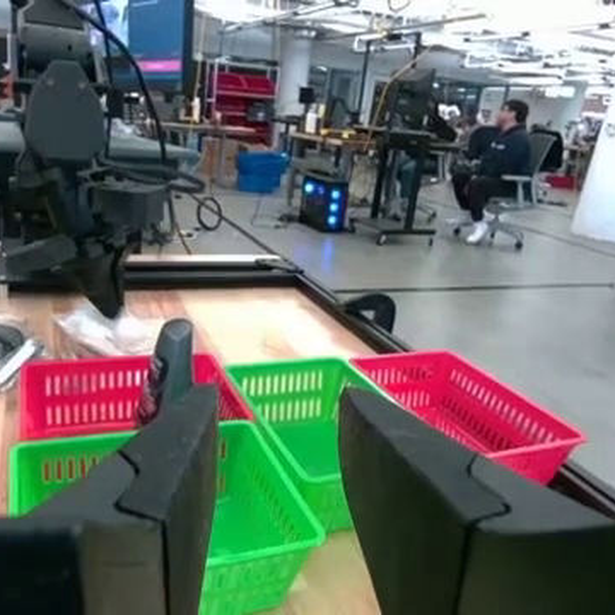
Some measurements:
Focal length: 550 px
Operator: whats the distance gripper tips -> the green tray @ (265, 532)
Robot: roughly 26.1 cm
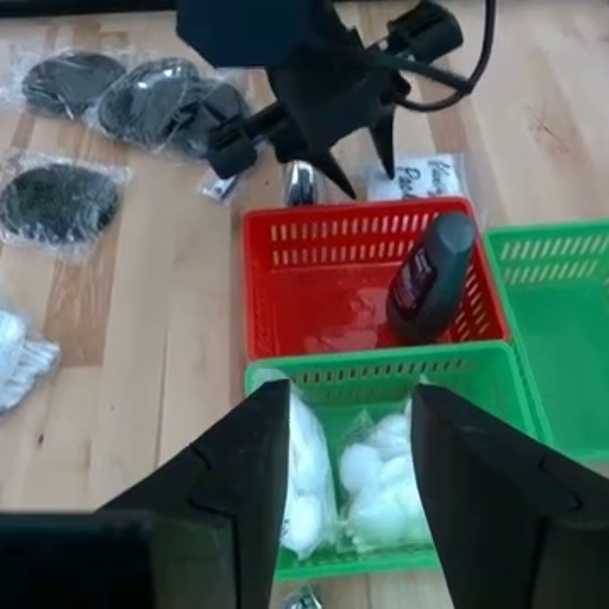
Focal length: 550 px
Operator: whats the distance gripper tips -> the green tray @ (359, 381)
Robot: roughly 22.4 cm
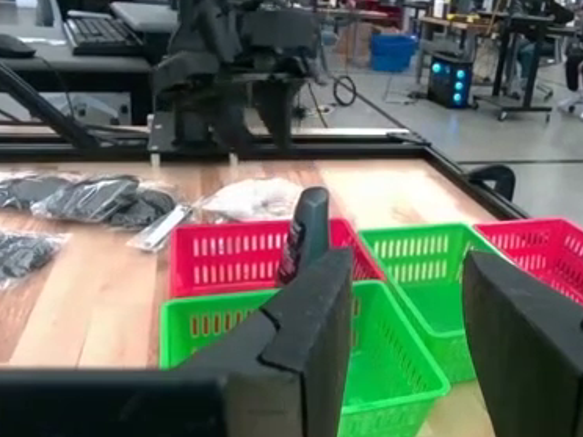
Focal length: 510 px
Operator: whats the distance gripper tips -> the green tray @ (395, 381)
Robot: roughly 26.0 cm
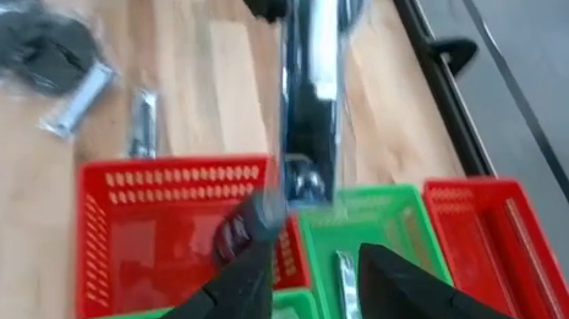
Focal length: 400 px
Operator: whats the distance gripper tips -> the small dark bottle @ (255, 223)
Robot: roughly 13.3 cm
